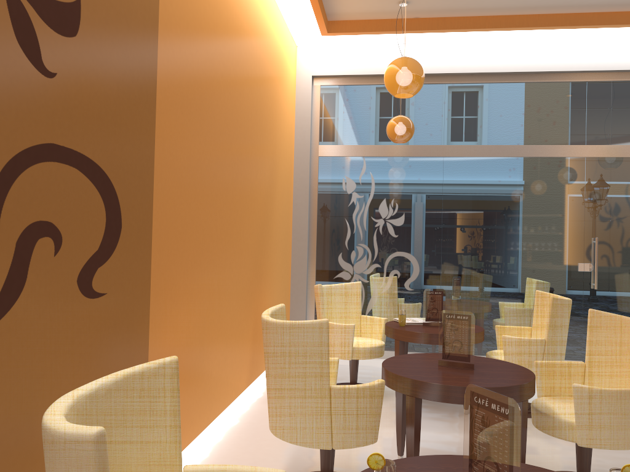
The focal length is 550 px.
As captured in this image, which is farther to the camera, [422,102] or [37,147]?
[422,102]

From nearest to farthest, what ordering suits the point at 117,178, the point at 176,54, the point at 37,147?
1. the point at 37,147
2. the point at 117,178
3. the point at 176,54

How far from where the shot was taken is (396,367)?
3.18 m

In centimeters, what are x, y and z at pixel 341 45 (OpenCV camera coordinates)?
(33, -237, 678)

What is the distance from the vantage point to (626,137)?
6.38 m

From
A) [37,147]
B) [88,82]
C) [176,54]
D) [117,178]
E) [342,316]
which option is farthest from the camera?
[342,316]

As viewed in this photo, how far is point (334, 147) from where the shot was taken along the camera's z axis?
6.84 meters

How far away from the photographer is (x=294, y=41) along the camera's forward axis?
668 cm

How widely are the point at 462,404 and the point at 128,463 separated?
1.79 metres

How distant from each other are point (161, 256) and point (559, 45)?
5.59 m

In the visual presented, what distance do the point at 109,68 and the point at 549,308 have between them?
12.0 feet

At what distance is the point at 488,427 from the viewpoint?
56.4 inches

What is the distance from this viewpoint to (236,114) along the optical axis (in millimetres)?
4307

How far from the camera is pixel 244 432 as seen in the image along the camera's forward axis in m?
3.97

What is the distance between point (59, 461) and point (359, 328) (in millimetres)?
4586

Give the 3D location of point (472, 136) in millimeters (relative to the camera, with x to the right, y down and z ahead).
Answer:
(1915, -1206, 6620)

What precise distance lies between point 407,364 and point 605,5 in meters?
4.78

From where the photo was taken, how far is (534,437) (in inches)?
159

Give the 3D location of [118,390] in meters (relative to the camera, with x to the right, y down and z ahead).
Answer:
(-0.57, 0.45, 1.57)

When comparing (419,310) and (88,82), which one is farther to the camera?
(419,310)

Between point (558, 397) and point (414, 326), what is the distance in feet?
5.20

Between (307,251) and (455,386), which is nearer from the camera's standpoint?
(455,386)

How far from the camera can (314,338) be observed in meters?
2.71
